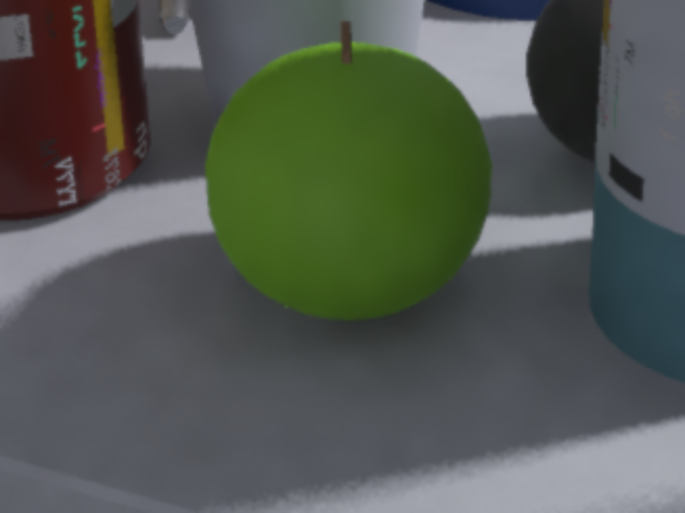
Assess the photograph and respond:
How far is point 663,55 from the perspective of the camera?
0.391 metres

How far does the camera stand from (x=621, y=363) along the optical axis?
0.436 m

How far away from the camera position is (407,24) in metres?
0.509

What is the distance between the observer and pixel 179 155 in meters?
0.525

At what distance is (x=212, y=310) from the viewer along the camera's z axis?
45.9cm

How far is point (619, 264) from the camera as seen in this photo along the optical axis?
0.430 meters

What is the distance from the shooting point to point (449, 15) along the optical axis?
60.0cm

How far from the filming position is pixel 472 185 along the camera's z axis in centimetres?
42.9
